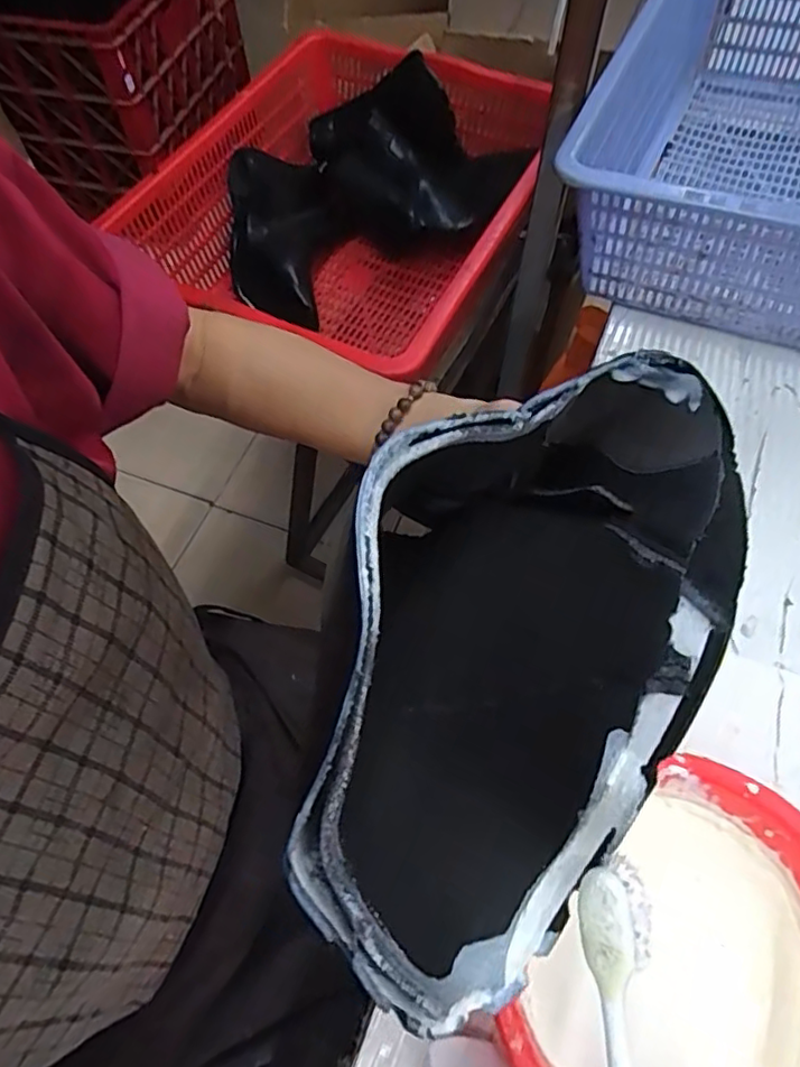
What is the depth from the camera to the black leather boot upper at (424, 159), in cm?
78.1
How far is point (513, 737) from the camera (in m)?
0.16
